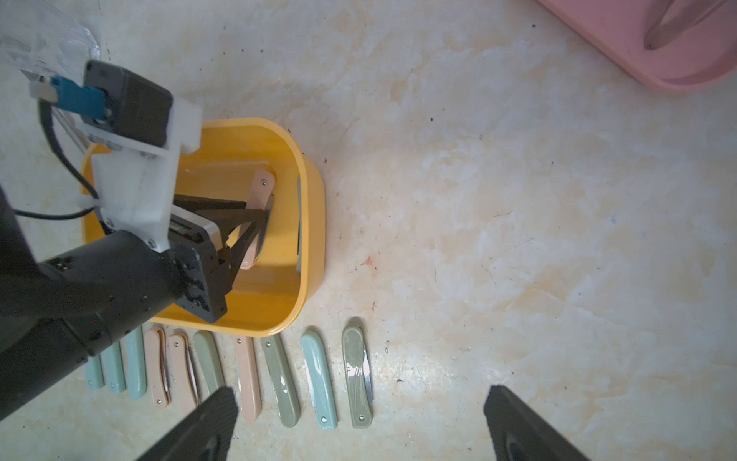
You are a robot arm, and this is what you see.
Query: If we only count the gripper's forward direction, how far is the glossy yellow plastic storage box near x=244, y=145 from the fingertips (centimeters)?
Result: 19.0 cm
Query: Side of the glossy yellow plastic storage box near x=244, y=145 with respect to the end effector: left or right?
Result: left
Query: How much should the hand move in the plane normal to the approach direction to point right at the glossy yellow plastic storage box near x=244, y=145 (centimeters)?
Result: left 11.4 cm and up 5.4 cm
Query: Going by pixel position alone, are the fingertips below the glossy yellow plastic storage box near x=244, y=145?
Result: yes
